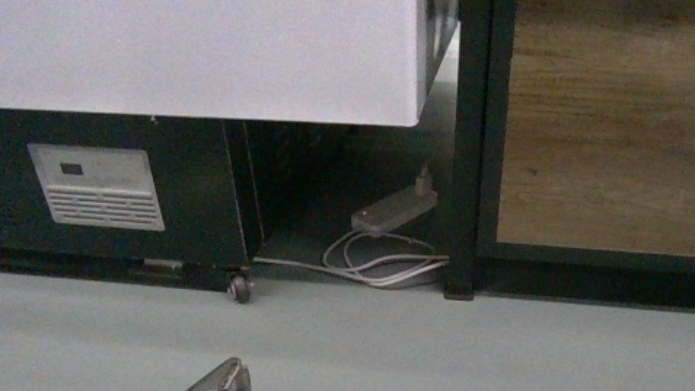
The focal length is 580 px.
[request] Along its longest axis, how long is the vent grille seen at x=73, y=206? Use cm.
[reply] approximately 20.5cm
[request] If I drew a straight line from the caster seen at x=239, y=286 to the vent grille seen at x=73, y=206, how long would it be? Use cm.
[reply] approximately 33.6cm
